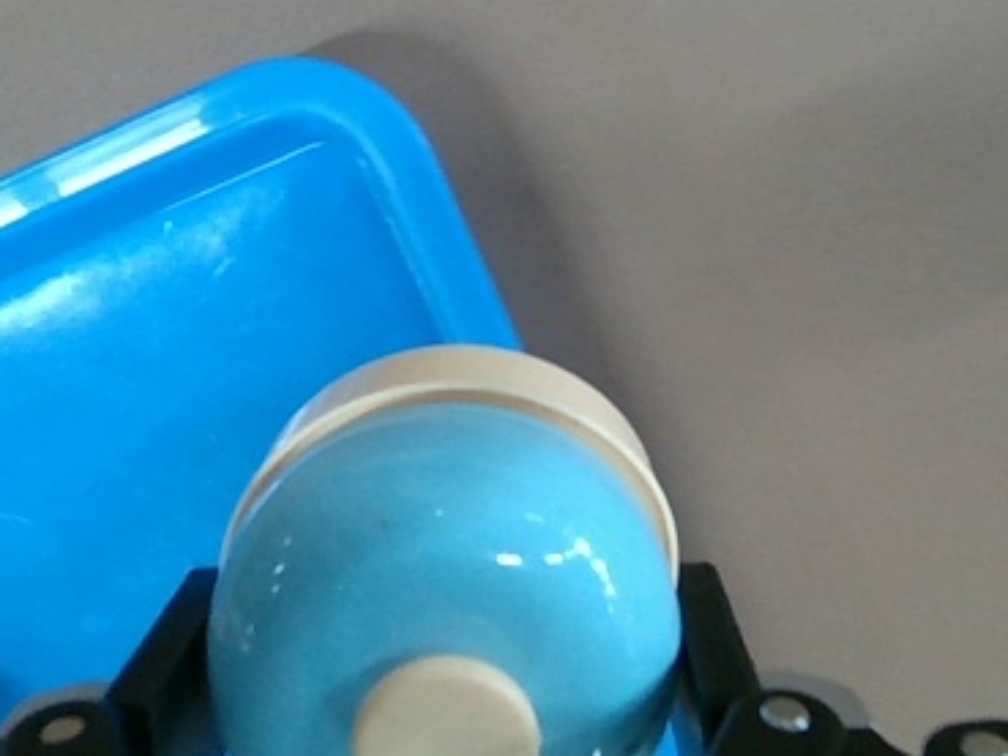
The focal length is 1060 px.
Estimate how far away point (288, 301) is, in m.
0.293
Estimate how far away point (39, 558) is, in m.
0.320
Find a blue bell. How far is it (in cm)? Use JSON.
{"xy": [449, 634], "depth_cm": 11.4}
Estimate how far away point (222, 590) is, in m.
0.126
